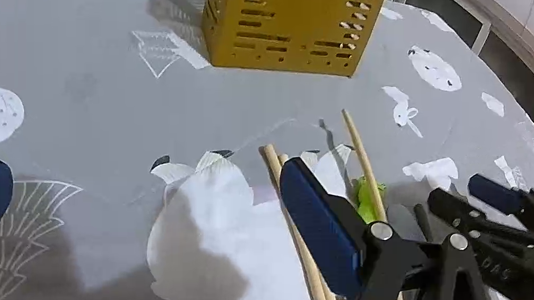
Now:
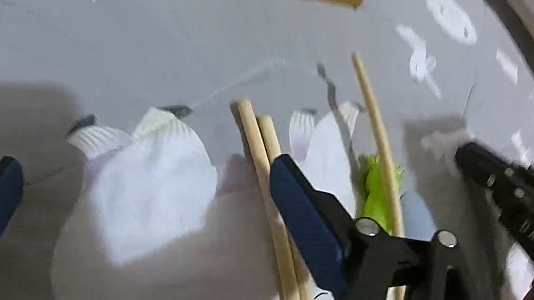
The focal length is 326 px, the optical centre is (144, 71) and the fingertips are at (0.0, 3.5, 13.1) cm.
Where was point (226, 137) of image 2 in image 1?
[257, 169]
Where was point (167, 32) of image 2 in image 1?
[212, 102]
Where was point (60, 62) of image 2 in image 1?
[141, 121]
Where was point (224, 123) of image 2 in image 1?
[255, 160]
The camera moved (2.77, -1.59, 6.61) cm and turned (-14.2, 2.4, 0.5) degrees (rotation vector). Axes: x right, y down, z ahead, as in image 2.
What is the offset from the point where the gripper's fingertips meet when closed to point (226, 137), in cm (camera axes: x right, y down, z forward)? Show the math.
Same point in image 1: (257, 169)
Lens distortion: too large to triangulate
Estimated depth ≈ 13.4 cm
Right of the camera ≈ 3.5 cm
Down from the camera ≈ 2.8 cm
Offset = (right, down, depth) - fingertips = (3.5, 2.8, 13.4) - (0.0, 3.5, 13.1) = (3.5, -0.7, 0.3) cm
Would the fingertips close on that exact spot? maybe
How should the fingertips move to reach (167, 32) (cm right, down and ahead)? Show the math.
Same point in image 1: (212, 102)
Lens distortion: too large to triangulate
Estimated depth ≈ 16.8 cm
Right of the camera = (x - centre x) · depth / focal length = (167 - 144) · 16.8 / 326 = 1.2 cm
Down from the camera = (y - centre y) · depth / focal length = (32 - 71) · 16.8 / 326 = -2.0 cm
Offset = (right, down, depth) - fingertips = (1.2, -2.0, 16.8) - (0.0, 3.5, 13.1) = (1.2, -5.5, 3.7) cm
Would the fingertips close on that exact spot? no
